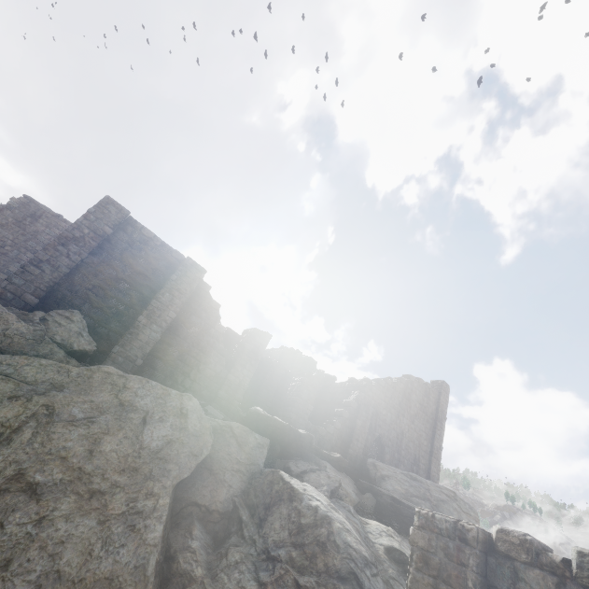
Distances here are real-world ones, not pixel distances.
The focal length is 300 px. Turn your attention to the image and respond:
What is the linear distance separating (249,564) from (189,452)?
331cm

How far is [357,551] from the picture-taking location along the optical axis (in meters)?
7.73

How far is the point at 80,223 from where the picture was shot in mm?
13621

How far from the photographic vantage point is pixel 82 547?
653cm

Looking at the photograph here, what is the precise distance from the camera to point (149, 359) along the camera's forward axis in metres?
14.1

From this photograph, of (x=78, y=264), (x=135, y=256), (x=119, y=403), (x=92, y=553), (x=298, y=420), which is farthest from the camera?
(x=298, y=420)

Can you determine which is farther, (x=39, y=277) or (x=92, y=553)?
(x=39, y=277)

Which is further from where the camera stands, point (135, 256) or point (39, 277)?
point (135, 256)

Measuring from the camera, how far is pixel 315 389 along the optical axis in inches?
755

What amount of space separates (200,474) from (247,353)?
25.7 ft

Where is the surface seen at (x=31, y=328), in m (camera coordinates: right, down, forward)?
(-8.88, 1.15, 10.03)

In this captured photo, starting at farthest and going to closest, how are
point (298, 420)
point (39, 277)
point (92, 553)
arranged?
point (298, 420), point (39, 277), point (92, 553)

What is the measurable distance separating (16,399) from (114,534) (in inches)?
171

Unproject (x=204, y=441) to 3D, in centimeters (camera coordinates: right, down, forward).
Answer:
(-292, 482, 974)

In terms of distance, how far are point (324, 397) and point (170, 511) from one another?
18.4 m

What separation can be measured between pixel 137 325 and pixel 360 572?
12.3 m

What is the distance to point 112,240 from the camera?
570 inches

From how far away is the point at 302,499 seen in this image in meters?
8.89

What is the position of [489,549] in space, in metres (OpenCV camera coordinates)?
(3.47, 4.55, 5.35)

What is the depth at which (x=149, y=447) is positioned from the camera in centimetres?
868

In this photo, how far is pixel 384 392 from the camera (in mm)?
23591

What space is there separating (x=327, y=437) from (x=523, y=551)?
1521cm

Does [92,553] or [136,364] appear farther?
[136,364]
